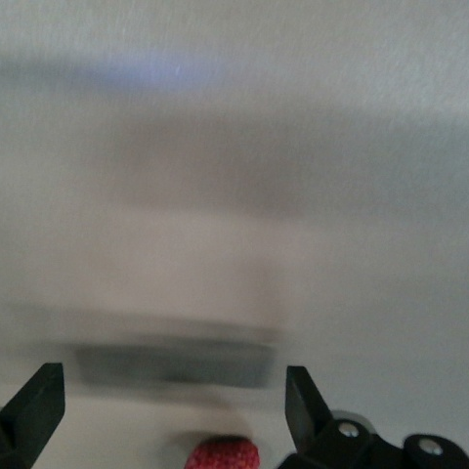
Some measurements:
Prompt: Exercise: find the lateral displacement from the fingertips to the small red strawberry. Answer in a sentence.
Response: It comes to 1.9 cm right.

